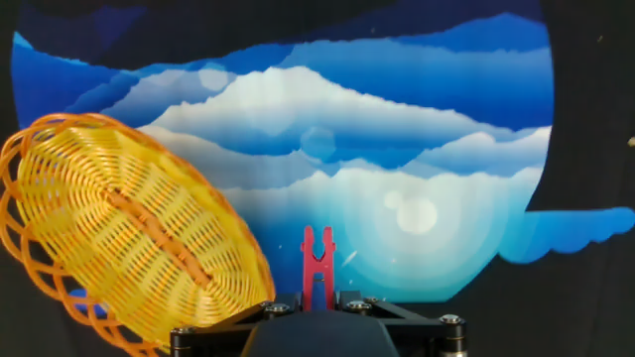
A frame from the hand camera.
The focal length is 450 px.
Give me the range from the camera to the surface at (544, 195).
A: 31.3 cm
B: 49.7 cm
A
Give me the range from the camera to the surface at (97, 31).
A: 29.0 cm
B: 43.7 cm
A
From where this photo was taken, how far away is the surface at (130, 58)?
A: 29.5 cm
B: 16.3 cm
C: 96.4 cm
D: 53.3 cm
A
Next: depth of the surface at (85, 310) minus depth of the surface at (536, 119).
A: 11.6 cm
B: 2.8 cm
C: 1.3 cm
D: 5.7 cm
D
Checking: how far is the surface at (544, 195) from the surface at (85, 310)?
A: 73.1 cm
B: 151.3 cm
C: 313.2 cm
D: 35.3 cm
D
